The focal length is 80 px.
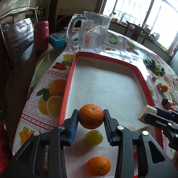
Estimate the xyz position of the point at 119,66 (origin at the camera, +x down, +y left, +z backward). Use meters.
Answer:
(-0.071, -0.096, -0.249)

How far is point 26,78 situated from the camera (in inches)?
7.93

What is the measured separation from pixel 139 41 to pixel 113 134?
1.650m

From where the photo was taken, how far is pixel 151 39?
42.56 inches

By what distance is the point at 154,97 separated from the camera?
8.77 inches

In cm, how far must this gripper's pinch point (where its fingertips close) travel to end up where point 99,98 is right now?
5.1

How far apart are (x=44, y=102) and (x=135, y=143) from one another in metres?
0.158

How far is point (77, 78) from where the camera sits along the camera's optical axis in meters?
0.194

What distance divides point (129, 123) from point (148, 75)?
0.862 ft

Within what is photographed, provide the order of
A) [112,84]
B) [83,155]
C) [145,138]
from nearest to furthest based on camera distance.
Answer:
1. [145,138]
2. [83,155]
3. [112,84]

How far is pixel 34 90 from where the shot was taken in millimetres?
155

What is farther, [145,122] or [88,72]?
[88,72]

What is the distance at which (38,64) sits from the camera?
24.3 centimetres

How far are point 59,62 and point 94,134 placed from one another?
204 millimetres

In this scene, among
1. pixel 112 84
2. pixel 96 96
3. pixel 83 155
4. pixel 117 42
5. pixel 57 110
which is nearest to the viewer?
pixel 83 155

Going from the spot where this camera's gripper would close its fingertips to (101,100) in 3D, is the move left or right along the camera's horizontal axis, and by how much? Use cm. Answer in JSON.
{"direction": "right", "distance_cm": 2.4}

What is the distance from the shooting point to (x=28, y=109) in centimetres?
12.7

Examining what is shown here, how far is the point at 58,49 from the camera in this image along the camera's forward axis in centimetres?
27.0

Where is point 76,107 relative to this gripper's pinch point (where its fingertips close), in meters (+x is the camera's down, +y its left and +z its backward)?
(-0.001, 0.025, -0.021)

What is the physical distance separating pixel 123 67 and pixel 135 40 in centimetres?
134.9

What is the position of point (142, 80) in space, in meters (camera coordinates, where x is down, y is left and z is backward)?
(-0.026, -0.162, -0.220)

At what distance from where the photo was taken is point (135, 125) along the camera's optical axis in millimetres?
151

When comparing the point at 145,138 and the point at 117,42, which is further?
the point at 117,42

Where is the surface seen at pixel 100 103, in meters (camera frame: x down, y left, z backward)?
(0.030, -0.023, -0.168)

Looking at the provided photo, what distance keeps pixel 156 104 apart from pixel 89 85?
0.228 metres

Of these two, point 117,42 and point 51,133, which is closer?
point 51,133

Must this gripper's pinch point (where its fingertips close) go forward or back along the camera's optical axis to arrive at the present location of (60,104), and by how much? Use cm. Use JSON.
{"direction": "forward", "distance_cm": 2.1}
